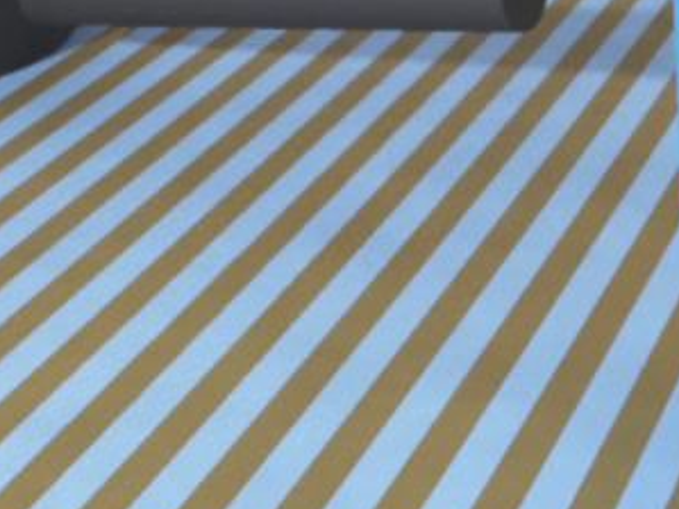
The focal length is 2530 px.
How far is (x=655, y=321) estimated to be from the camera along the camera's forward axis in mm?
622

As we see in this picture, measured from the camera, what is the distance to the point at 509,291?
0.636 metres

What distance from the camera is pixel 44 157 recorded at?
0.715 meters

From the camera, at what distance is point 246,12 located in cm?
70.0

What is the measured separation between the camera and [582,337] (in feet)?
2.004
